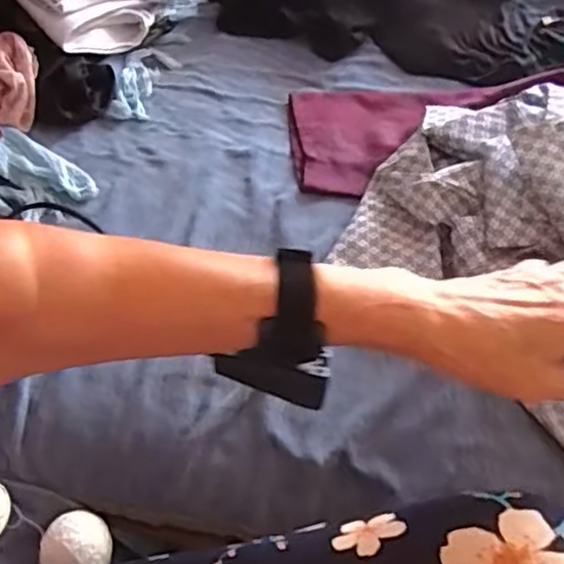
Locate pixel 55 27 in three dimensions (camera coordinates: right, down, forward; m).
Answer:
(-0.242, -0.273, 0.670)

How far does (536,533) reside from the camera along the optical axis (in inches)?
14.51

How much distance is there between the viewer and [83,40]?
0.70 meters

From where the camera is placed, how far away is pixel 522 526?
0.37 m

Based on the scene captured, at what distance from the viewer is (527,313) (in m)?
0.38

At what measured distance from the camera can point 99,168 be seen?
0.65m

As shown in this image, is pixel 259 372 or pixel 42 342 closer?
pixel 42 342

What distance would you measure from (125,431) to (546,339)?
28.3cm

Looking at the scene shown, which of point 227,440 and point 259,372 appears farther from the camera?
point 227,440

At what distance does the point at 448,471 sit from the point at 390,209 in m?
0.22

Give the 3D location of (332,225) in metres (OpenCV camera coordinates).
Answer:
(0.043, -0.052, 0.607)

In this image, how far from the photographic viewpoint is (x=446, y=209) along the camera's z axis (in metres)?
0.57

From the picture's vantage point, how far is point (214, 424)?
0.49 m

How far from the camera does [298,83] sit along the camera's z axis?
76.1 centimetres

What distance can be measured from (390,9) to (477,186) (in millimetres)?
325

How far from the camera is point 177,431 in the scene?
0.49 metres

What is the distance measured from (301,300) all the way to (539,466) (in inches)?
8.89

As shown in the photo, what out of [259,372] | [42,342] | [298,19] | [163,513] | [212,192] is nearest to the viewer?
[42,342]

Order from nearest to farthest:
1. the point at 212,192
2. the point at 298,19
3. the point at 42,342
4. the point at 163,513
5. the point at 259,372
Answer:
the point at 42,342 → the point at 259,372 → the point at 163,513 → the point at 212,192 → the point at 298,19

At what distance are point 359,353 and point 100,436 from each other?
19.8 cm

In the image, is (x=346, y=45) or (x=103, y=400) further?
(x=346, y=45)

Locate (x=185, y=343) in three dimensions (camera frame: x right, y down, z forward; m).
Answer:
(-0.054, 0.033, 0.374)

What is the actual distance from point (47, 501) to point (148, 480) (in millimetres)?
73
